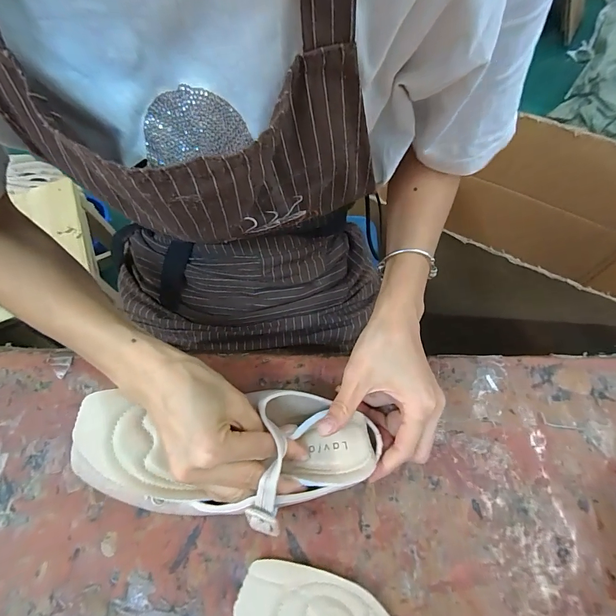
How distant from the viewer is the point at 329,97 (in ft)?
0.62

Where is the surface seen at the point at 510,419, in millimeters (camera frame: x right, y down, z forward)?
(183, 101, 308)

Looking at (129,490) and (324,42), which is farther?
(129,490)

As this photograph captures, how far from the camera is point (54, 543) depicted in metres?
0.28

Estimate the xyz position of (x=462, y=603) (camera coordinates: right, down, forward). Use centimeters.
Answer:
(11.3, 21.7, 25.0)

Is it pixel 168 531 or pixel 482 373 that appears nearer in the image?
pixel 168 531

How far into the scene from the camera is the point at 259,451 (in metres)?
0.24

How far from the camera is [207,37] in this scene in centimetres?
16.5

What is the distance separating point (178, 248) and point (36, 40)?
0.21 metres

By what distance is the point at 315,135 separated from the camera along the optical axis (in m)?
0.21

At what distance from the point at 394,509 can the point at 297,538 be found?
0.271 feet

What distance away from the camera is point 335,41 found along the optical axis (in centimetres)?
16.4

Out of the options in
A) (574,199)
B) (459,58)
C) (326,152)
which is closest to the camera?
(459,58)

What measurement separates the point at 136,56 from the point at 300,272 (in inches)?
9.67

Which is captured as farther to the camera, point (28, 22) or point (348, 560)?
point (348, 560)

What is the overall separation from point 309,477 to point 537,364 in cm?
24.1

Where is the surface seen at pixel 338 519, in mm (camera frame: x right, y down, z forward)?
(25, 174, 280)

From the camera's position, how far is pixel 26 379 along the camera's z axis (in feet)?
1.13

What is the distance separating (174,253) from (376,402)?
0.26 meters

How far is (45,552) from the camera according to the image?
0.909 ft

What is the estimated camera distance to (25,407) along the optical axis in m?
0.33

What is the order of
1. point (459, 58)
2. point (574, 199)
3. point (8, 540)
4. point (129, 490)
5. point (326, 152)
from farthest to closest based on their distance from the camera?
1. point (574, 199)
2. point (8, 540)
3. point (129, 490)
4. point (326, 152)
5. point (459, 58)

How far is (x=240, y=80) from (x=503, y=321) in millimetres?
786
